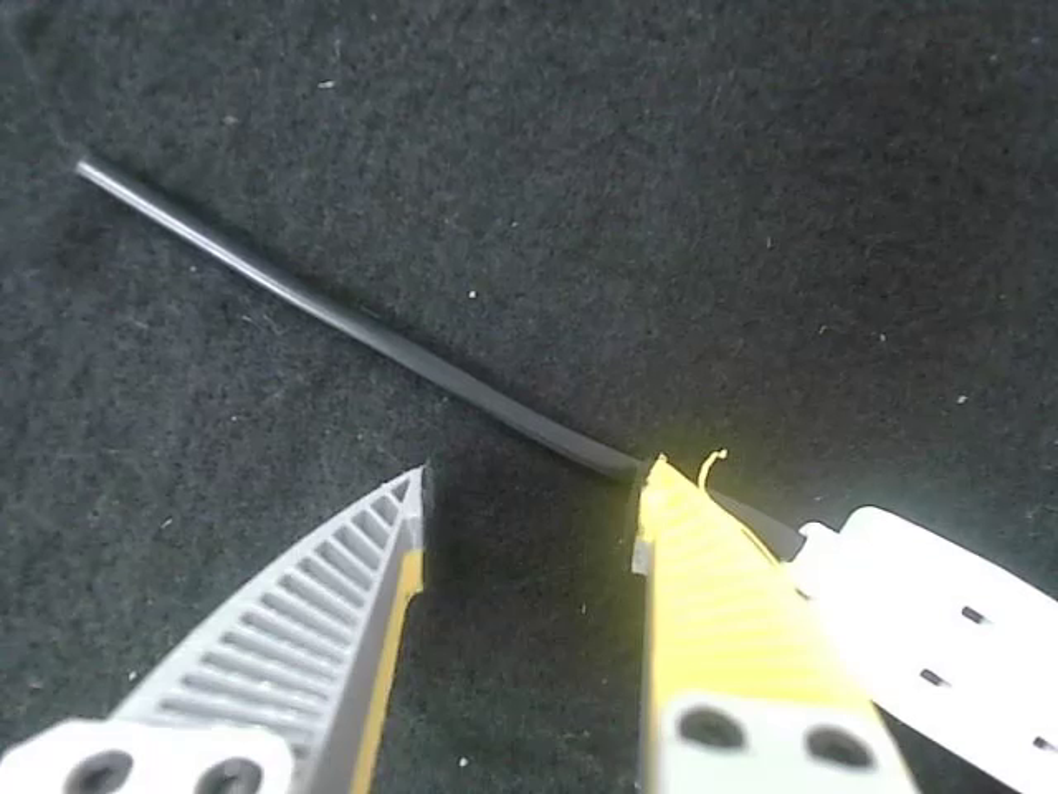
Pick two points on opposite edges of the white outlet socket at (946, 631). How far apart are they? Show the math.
Physical size ≈ 2.8 cm
Opposite edges: (895, 716), (989, 562)
Size in the image = √((989 − 895)² + (716 − 562)²) = 180 px
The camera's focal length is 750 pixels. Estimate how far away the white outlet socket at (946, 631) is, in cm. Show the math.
Distance = focal length × physical size / size in the image = 750 × 2.8 / 180 = 11.7 cm
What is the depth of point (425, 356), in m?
0.126
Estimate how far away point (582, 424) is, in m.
0.129
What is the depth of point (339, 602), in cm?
8.8
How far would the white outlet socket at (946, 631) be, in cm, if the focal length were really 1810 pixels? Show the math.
Distance = focal length × physical size / size in the image = 1810 × 2.8 / 180 = 28.2 cm
